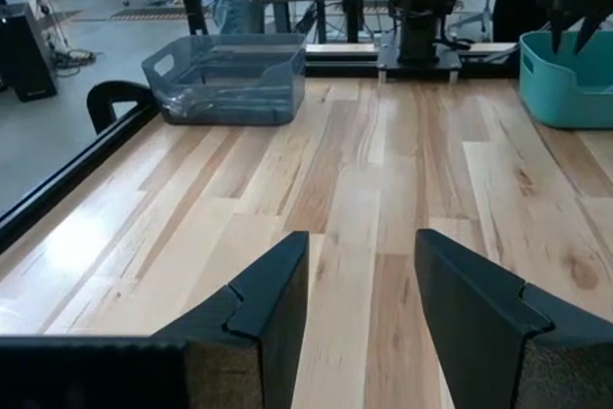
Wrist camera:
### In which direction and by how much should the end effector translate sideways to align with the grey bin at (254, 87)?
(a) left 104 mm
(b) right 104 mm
(a)

